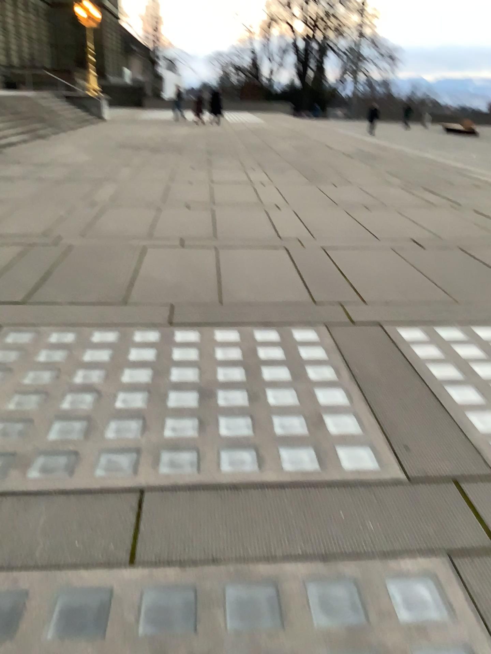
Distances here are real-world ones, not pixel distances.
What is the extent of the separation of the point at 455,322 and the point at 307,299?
1.10 meters

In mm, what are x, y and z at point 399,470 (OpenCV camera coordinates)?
(666, 648, 2352)

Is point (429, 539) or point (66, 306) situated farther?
point (66, 306)

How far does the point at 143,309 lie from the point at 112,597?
96.6 inches

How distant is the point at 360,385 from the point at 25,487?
176 centimetres

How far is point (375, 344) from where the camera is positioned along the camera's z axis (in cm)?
353

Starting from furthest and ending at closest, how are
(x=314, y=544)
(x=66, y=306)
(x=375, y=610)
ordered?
(x=66, y=306) > (x=314, y=544) > (x=375, y=610)

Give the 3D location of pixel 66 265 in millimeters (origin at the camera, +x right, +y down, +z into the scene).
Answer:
(-1565, -477, 4797)

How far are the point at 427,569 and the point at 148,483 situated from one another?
3.57 ft

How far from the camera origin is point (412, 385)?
10.0 feet

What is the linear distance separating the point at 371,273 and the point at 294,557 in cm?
330

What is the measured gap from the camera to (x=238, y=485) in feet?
7.24

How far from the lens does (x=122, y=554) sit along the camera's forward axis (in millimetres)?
1900

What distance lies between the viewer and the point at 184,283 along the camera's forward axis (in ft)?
14.8

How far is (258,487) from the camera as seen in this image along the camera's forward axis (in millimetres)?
2203

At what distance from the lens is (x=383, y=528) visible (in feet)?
6.69

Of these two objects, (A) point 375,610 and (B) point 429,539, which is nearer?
(A) point 375,610

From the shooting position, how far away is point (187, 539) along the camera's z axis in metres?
1.96

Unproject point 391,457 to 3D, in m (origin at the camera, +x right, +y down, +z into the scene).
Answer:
(0.65, 0.61, 2.43)

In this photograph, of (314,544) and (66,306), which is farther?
(66,306)

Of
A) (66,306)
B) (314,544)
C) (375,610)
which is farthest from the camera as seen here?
(66,306)

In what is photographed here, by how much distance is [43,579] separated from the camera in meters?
1.77

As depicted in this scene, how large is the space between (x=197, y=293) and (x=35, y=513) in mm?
2451
